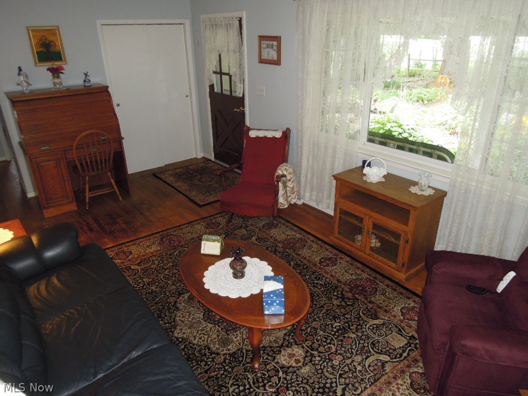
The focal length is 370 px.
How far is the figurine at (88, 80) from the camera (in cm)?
455.8
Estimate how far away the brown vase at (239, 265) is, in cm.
247.0
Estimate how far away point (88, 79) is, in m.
4.513
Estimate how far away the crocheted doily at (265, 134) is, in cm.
366.1
